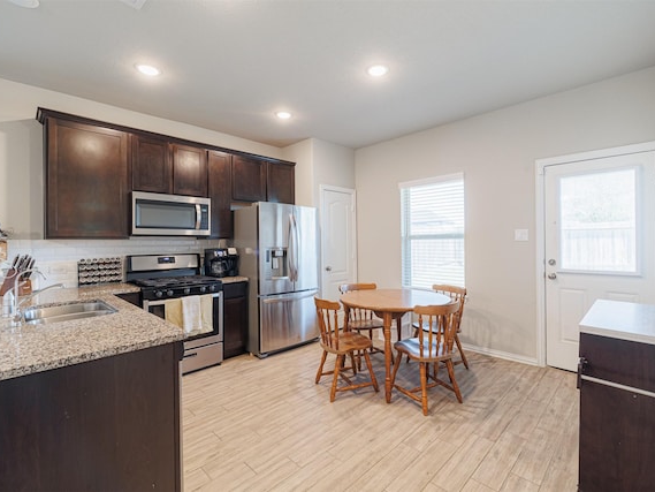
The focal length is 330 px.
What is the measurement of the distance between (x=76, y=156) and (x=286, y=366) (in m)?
2.74

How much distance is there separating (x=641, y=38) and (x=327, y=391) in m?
3.57

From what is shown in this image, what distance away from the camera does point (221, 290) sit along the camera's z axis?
11.5 ft

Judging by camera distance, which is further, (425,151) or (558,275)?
(425,151)

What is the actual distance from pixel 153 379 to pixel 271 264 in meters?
2.40

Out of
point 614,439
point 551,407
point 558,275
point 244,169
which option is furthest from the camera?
point 244,169

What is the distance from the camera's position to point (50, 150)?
9.11 ft

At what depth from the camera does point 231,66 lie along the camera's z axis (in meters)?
2.63

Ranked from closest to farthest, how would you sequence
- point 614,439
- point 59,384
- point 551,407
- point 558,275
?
point 59,384, point 614,439, point 551,407, point 558,275

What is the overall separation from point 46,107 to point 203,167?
1.39m

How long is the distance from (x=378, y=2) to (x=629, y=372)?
2.33m

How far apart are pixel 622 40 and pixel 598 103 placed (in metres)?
0.69

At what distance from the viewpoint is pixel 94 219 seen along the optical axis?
3.02 meters

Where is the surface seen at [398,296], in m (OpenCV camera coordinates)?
(0.69, 0.49, 3.11)

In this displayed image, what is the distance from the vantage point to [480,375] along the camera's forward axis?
307 cm

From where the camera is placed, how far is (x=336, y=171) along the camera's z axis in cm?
466

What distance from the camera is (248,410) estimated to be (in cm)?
253

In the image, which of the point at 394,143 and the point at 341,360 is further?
the point at 394,143

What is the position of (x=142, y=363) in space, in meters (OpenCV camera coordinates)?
(-0.76, 0.49, 1.37)

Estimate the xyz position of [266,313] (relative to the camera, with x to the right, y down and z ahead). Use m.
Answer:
(-0.68, 0.76, 3.68)

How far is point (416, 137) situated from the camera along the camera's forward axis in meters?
4.20

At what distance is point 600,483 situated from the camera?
4.88 feet

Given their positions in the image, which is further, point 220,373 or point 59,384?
point 220,373
